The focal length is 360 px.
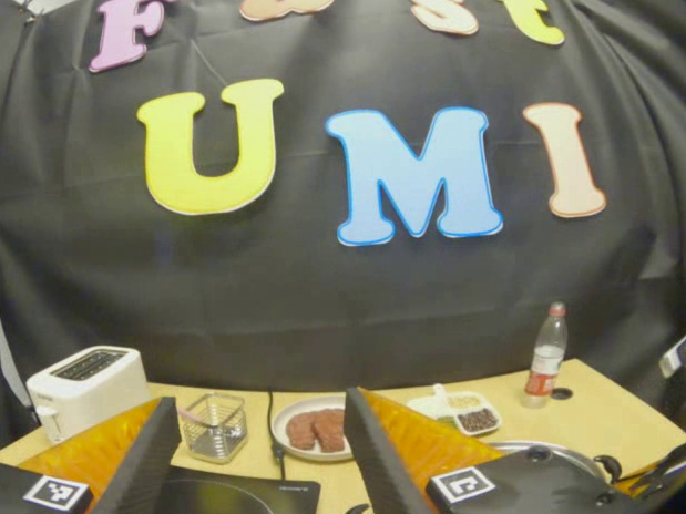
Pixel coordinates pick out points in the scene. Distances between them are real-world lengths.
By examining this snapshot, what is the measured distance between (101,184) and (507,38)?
118.6 centimetres

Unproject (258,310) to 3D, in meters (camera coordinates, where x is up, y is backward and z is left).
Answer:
(-0.132, -0.733, 0.176)

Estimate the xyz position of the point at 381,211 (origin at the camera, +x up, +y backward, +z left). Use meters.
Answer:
(0.107, -0.736, -0.084)

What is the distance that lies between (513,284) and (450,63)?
605 millimetres

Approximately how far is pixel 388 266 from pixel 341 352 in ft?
0.770

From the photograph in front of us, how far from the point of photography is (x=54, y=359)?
2.278 feet

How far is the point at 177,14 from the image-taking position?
0.699 m

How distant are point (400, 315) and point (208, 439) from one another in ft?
1.545

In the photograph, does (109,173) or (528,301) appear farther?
(528,301)

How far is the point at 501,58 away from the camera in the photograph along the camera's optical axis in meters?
0.736

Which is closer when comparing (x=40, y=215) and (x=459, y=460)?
(x=459, y=460)

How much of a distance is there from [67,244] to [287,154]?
59.4 centimetres

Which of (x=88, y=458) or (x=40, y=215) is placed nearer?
(x=88, y=458)

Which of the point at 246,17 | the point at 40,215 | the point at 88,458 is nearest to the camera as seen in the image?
the point at 88,458

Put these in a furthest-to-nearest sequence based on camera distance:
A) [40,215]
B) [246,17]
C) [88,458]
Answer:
[246,17]
[40,215]
[88,458]

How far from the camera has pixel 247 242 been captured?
2.342 ft

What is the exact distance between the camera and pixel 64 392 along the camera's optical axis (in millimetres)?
364

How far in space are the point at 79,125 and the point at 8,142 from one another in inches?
10.39

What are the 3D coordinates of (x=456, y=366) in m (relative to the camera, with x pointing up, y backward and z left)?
(-0.284, -0.769, -0.278)

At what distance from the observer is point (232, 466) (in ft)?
1.533

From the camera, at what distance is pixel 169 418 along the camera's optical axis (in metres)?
0.117

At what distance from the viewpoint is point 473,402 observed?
623 mm

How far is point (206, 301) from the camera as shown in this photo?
72.1 centimetres
